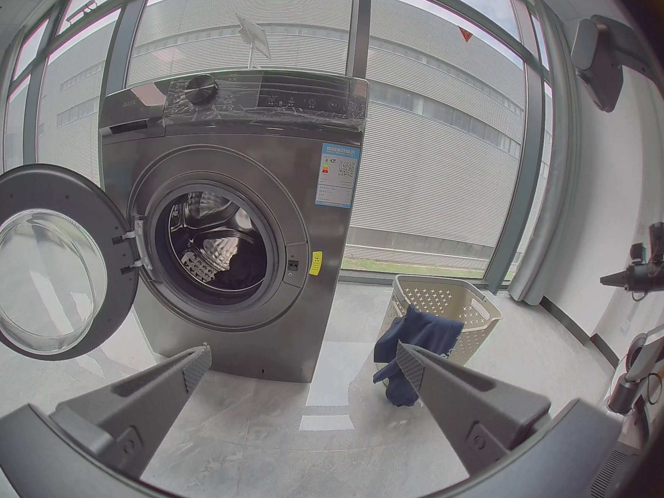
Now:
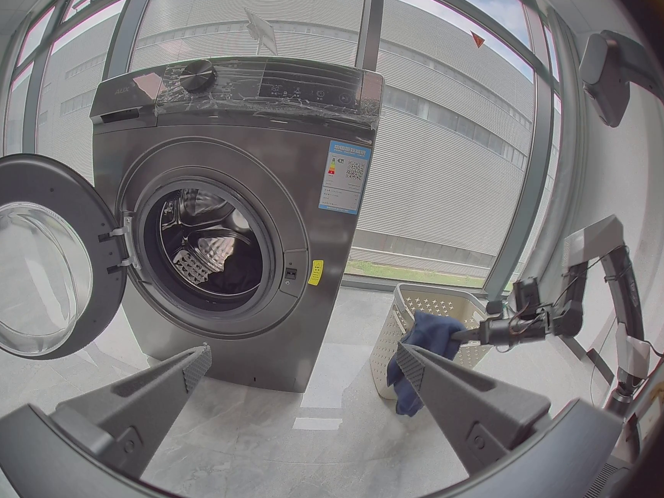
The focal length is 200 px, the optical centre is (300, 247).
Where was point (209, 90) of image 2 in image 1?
[212, 102]
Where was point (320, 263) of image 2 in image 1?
[319, 254]
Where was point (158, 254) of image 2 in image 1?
[168, 254]
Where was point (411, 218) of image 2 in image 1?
[407, 212]
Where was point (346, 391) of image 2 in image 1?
[351, 380]
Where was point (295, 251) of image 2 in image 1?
[296, 244]
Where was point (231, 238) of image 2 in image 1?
[235, 238]
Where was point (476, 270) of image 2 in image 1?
[478, 262]
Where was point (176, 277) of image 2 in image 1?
[185, 276]
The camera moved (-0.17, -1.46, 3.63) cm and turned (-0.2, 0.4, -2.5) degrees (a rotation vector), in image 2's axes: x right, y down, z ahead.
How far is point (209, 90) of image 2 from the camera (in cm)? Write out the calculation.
Same point in image 1: (212, 102)
Lens distortion: too large to triangulate
Depth by eye ≈ 24.7 cm
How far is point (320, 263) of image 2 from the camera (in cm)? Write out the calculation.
Same point in image 1: (319, 254)
Lens distortion: small
Corrected for the turn = (319, 254) rotated by (0.2, -0.4, 2.5) degrees = (317, 254)
Parallax in y = 254 - 263 = -9 px, too small to triangulate
Depth by eye ≈ 36.5 cm
